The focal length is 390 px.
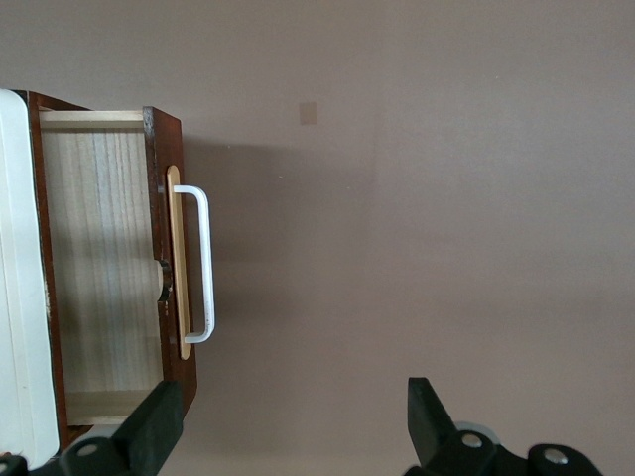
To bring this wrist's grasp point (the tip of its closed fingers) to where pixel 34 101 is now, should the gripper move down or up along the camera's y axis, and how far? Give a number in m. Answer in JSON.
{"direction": "up", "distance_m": 0.176}

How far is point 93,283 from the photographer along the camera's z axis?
0.412m

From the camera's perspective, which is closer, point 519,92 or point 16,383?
point 16,383

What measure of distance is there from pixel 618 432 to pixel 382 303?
442 mm

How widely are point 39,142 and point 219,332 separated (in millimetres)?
341

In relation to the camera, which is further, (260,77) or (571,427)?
(571,427)

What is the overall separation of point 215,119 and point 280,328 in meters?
0.312

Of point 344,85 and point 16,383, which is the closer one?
point 16,383

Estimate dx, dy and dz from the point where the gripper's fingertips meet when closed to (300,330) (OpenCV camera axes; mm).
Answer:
(-18, 79, 414)

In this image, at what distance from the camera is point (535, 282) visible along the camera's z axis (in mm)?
567

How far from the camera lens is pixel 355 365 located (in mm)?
589

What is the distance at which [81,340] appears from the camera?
0.424m

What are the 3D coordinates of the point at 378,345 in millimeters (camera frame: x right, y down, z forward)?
(88, 155, 583)

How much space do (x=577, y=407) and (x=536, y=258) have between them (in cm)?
25.8

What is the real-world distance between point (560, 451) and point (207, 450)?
2.089 ft

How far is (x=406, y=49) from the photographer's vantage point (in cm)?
50.7

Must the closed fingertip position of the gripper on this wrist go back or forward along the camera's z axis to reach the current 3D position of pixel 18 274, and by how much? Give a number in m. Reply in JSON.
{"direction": "forward", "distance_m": 0.159}

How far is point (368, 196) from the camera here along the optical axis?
542mm

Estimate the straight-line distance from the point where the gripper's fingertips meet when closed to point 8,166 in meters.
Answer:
0.306

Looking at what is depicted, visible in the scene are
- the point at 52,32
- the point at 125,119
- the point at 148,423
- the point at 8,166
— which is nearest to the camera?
the point at 148,423

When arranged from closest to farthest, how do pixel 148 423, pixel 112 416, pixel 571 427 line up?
1. pixel 148 423
2. pixel 112 416
3. pixel 571 427

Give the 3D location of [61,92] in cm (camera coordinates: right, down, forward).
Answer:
(-34.8, -20.3, 51.4)

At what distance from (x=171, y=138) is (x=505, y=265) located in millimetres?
478

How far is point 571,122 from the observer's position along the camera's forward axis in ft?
1.724

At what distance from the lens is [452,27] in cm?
50.3

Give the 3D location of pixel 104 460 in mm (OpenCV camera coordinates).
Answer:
(-55, 55, 97)

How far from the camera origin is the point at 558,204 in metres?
0.547
